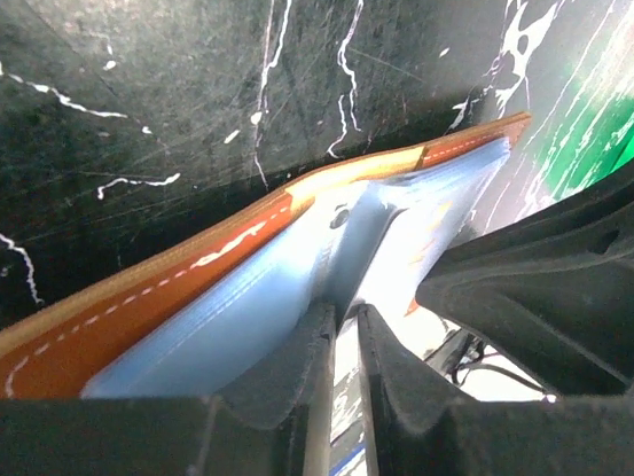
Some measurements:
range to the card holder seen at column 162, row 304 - 8.8cm
